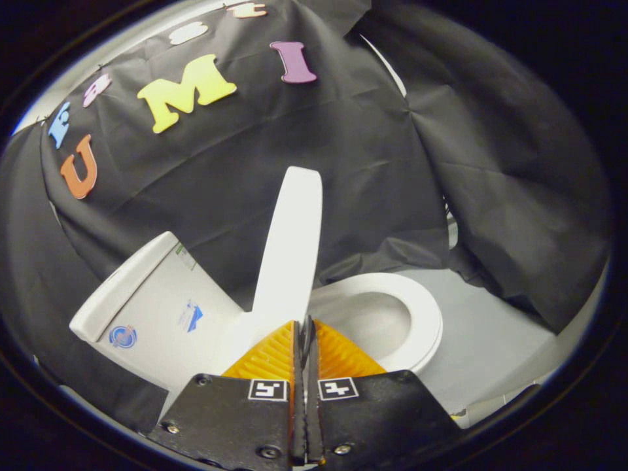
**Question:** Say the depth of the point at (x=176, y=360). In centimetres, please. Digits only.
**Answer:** 24.9

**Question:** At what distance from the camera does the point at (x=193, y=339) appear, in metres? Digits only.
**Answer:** 0.330

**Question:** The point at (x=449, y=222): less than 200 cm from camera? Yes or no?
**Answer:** Yes

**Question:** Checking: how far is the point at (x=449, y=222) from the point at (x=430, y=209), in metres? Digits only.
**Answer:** 0.158

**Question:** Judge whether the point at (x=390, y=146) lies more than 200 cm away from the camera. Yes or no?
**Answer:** No

